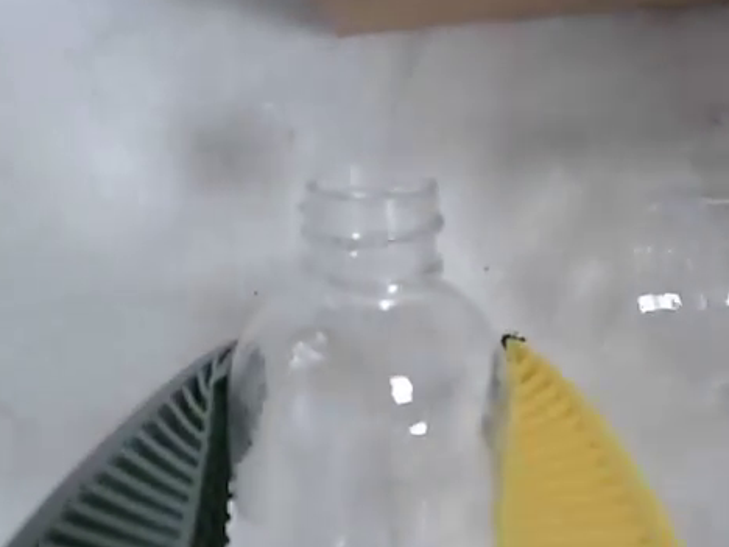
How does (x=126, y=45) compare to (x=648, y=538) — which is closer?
(x=648, y=538)

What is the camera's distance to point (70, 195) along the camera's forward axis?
0.14 m

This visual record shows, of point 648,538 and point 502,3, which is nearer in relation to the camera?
point 648,538

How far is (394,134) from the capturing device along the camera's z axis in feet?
0.47

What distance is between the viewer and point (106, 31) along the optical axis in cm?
14.0

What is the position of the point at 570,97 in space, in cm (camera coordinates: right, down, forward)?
(4.1, -3.5, 14.2)

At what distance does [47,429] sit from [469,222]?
0.327 ft

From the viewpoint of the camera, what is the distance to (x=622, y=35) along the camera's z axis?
0.461ft

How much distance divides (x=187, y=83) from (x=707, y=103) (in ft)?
0.34

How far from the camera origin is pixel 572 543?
8.6 cm

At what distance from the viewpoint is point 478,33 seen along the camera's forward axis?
14.0cm

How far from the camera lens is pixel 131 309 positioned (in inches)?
5.78

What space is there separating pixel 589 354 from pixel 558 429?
0.04 m

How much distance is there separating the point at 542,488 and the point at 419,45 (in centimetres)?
8.8

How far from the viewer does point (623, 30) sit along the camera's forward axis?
0.14 metres

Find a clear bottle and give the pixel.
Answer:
[371,245]

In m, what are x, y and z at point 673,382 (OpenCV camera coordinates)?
(0.064, 0.022, 0.149)
